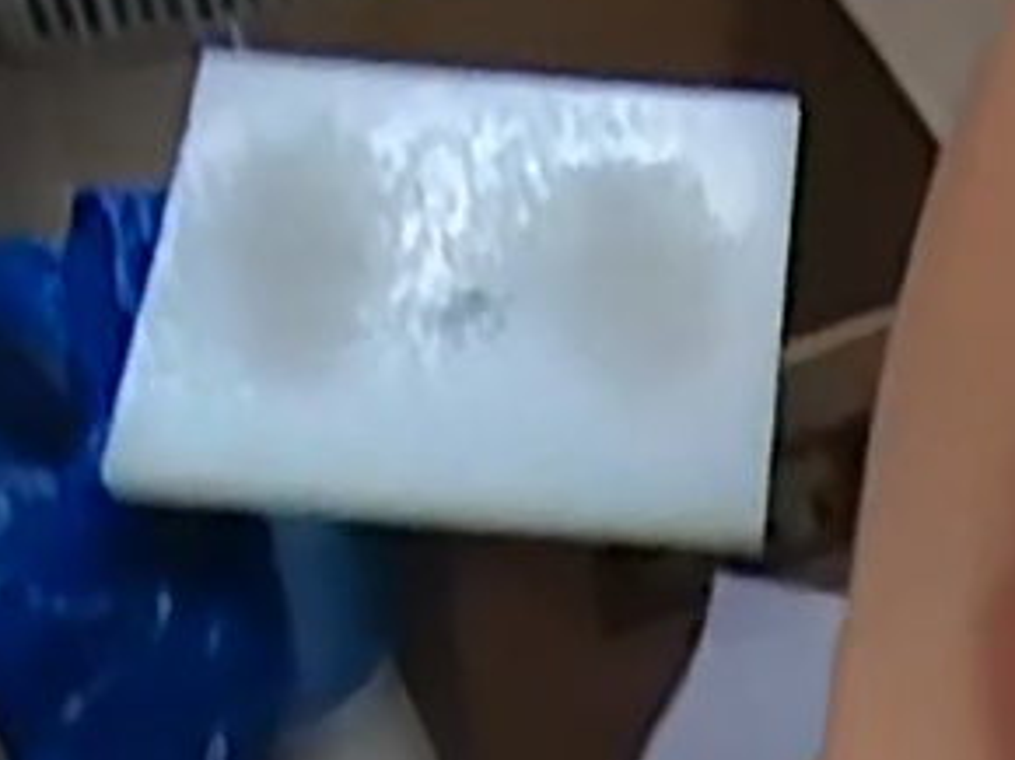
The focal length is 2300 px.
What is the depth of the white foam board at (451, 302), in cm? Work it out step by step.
Edges: (145, 280), (784, 332)
True size ≈ 24.4 cm
Apparent size = √((784 - 145)² + (332 - 280)²) = 641 px
Depth = focal length · true size / apparent size = 2300 · 24.4 / 641 = 87.6 cm
